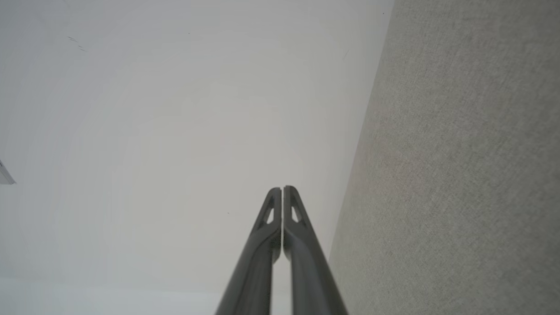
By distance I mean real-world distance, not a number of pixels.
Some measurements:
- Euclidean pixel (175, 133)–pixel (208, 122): 8.1 centimeters
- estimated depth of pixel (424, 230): 21.2 centimeters
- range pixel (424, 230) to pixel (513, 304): 8.4 centimeters
